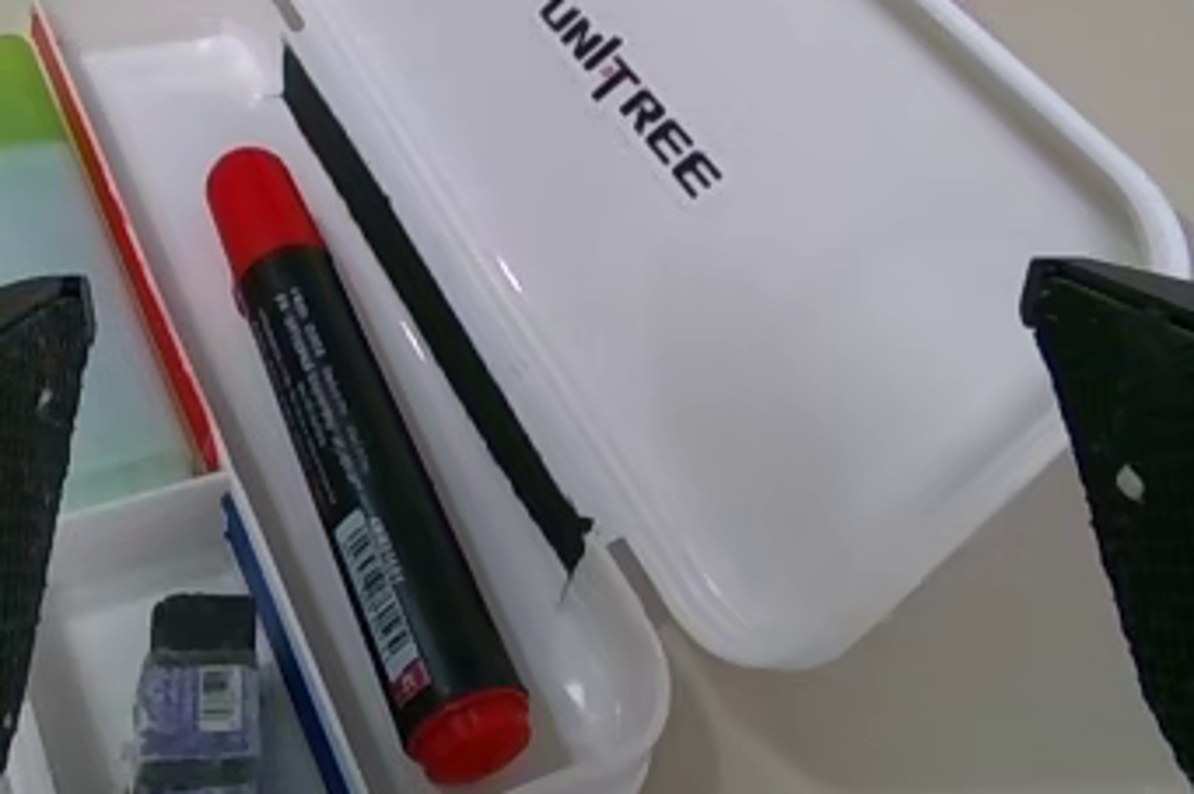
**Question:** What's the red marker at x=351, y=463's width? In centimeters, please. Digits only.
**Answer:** 1.8

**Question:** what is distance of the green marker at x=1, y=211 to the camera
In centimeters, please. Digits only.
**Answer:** 25.2

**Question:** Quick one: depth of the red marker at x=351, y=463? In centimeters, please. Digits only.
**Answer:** 21.8

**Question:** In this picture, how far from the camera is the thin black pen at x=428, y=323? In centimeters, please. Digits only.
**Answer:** 24.6

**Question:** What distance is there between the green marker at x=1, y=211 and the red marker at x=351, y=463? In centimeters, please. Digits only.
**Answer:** 8.5

